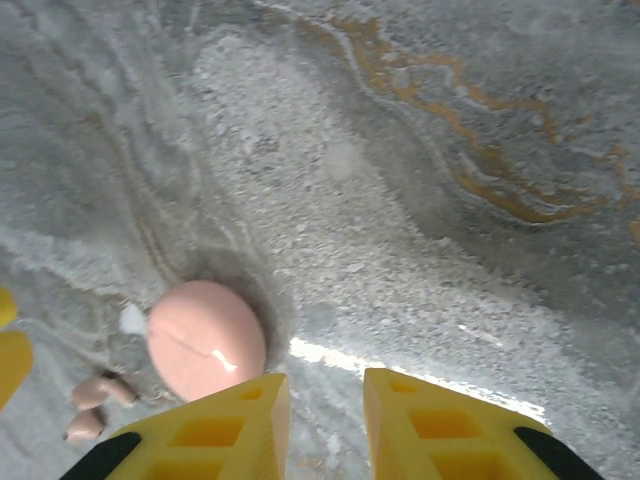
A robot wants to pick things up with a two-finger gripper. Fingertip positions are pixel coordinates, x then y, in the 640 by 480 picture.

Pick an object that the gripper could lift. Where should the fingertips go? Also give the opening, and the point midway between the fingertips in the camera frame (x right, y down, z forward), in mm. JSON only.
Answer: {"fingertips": [[66, 375], [161, 415]], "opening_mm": 68, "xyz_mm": [-106, 78, 195]}

